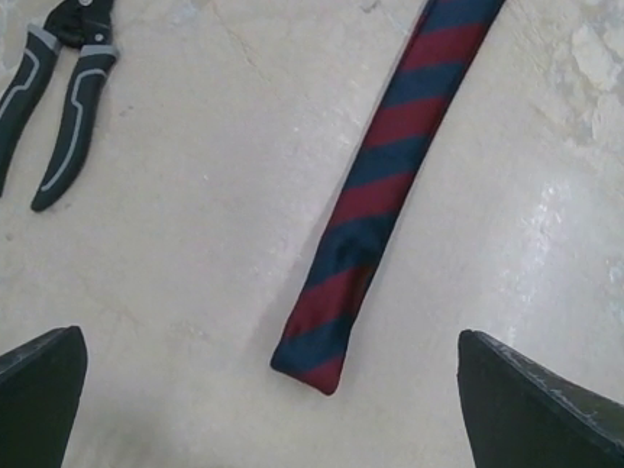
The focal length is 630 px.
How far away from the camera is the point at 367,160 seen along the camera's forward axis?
14.26 inches

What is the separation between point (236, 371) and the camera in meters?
0.351

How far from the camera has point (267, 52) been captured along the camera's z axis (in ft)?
1.251

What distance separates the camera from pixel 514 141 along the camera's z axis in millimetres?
383

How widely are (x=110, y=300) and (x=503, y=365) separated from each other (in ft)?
0.915

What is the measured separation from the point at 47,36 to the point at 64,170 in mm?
81

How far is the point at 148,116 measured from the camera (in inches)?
14.56

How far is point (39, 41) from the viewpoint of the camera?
362 mm

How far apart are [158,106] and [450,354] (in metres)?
0.225

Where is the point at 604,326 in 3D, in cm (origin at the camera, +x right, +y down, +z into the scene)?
(17.2, 5.5, 36.9)

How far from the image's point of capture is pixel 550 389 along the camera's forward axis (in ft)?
0.344

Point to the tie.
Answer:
(401,151)

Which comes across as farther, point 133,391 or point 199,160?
point 199,160

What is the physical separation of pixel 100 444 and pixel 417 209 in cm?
22.4

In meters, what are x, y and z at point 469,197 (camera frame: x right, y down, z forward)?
(0.094, -0.022, 0.376)

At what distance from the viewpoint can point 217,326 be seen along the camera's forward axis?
13.93 inches

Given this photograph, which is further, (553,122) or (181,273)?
(553,122)
